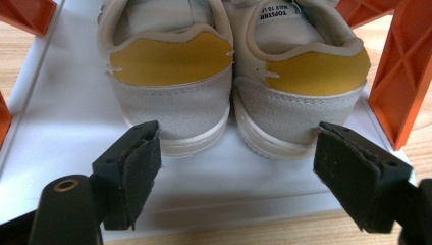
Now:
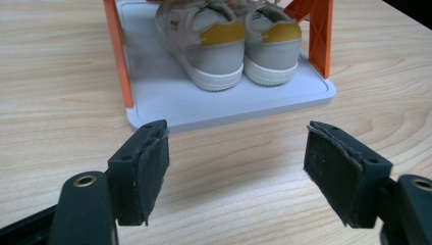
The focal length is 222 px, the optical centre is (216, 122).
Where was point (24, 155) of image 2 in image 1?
out of view
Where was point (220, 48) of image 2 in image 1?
[157, 96]
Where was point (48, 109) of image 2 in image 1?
out of view
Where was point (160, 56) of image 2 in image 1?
[96, 66]
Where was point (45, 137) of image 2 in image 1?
out of view
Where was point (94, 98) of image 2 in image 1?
out of view
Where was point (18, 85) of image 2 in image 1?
out of view
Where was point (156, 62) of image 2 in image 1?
[83, 79]
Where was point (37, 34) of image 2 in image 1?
out of view
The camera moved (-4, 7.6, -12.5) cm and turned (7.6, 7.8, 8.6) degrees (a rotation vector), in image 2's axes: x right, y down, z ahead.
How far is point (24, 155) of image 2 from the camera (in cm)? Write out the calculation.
Match in image 1: out of view, so can't triangulate
Estimated depth ≈ 18.1 cm
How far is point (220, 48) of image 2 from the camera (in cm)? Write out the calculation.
Match in image 1: (157, 96)
Lens distortion: small
With the camera's turn undone = (157, 96) rotated by (-7.6, -7.8, -8.6) degrees = (122, 137)
Parallax in x = 122 − 220 = -98 px
Pixels from centre = 122 − 216 = -94 px
Depth = (focal length × move right − pixels from centre × move ahead) / parallax = (222 × (-4) − (-94) × (-12.5)) / (-98) = (-888 − 1175) / (-98) = -2063 / (-98) = 21.1 cm
